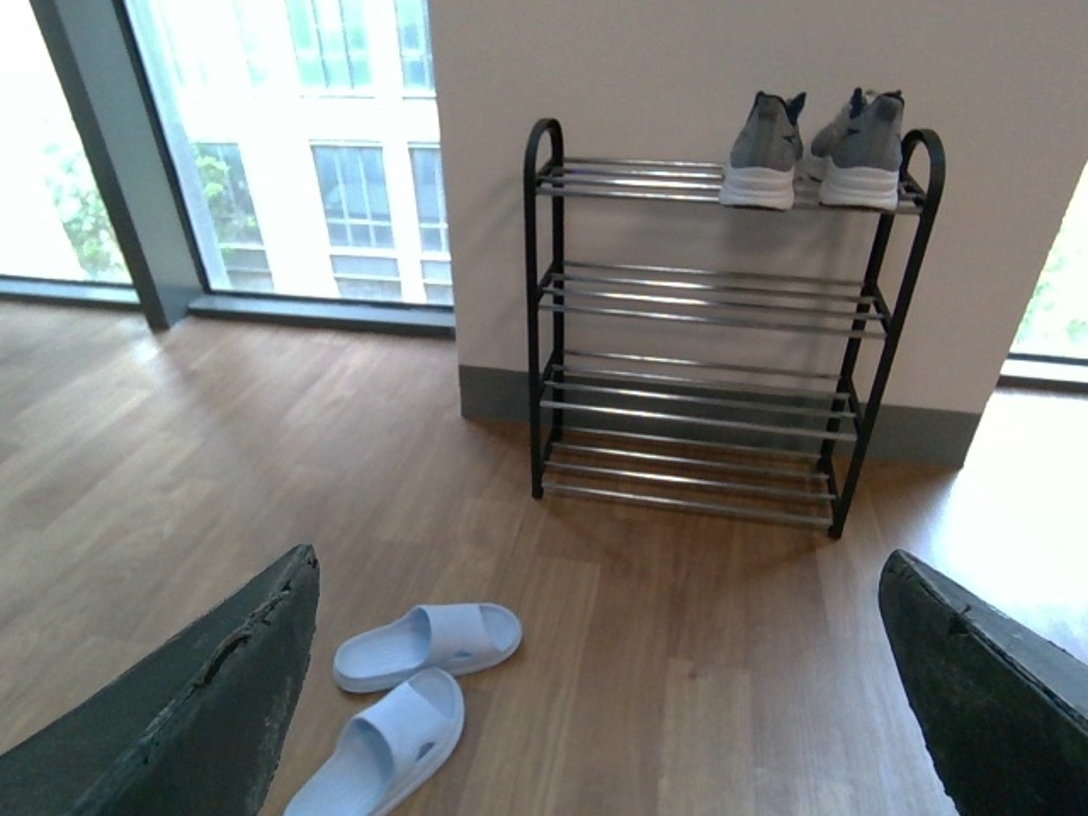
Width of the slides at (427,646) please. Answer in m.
0.075 m
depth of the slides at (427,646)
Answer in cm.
82.1 cm
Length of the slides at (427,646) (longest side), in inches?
9.1 in
